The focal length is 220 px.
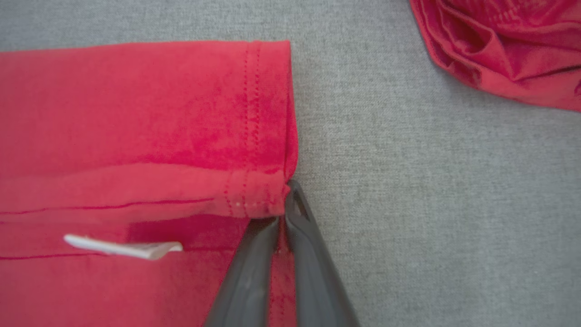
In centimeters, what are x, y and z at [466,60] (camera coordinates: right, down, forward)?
(7.7, -4.4, 9.4)

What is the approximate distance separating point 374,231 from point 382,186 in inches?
0.79

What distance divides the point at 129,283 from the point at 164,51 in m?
0.10

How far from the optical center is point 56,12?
0.389ft

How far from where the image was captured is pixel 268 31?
11.2 centimetres

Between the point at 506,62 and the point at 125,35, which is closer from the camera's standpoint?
the point at 506,62

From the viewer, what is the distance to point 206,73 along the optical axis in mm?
95

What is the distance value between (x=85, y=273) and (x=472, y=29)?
19.9 cm

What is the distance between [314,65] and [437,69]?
0.06 meters

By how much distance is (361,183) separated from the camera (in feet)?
0.33

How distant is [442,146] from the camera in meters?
0.10

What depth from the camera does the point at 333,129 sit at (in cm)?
10.3

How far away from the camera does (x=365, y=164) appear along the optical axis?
10.1 cm

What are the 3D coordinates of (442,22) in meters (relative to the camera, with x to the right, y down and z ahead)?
(0.077, -0.070, 0.108)

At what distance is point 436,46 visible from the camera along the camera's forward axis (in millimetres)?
107

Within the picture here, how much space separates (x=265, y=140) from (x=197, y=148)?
28 mm

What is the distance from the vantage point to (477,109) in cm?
10.7

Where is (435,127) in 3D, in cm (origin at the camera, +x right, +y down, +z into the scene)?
(6.9, -1.6, 10.5)
